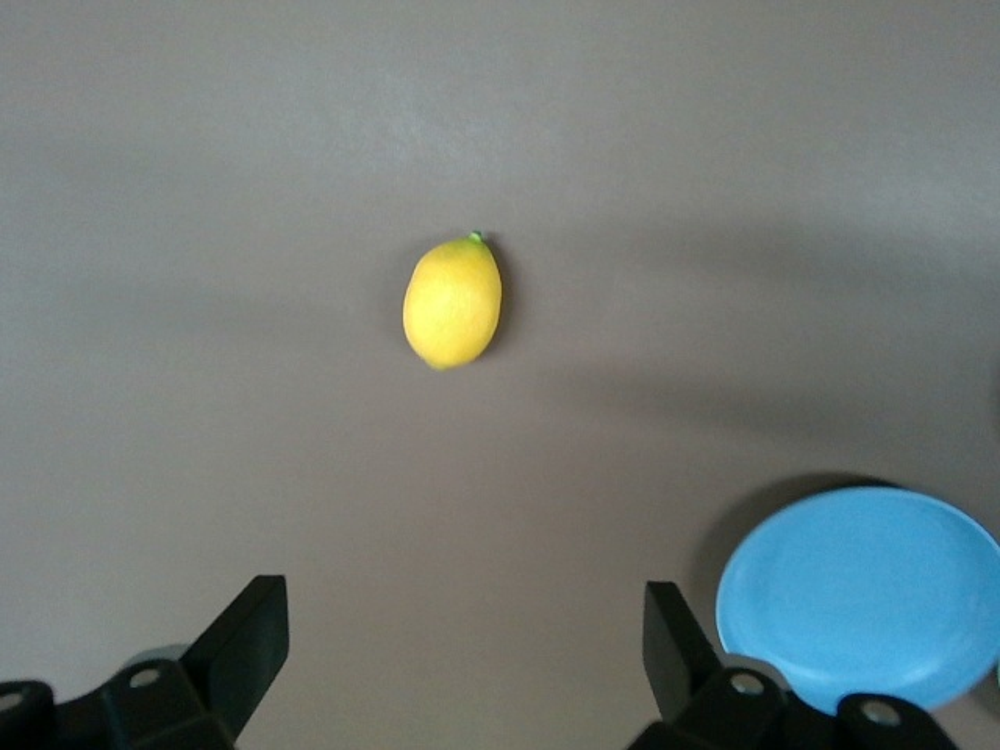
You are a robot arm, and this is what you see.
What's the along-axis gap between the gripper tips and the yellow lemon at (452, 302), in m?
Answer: 0.222 meters
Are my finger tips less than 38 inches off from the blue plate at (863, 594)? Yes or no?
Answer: yes
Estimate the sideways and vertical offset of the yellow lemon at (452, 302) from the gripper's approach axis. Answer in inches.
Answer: left: 0.9 inches / up: 3.6 inches
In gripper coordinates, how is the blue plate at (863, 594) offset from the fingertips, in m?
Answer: right: 0.275 meters / down: 0.119 meters / forward: 0.271 meters
